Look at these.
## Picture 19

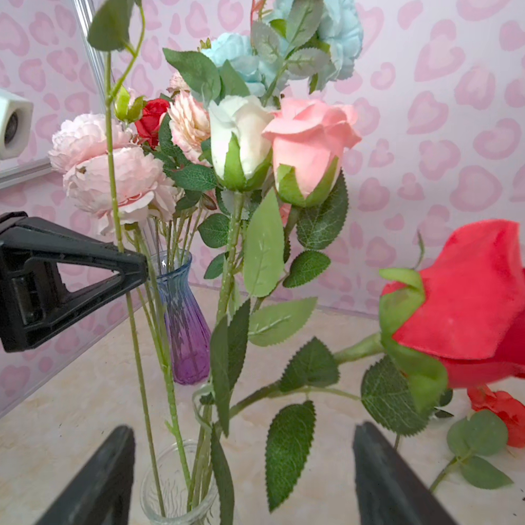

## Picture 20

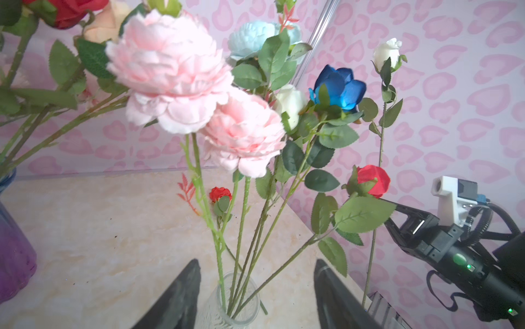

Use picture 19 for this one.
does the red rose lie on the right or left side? right
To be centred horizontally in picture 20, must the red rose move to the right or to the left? left
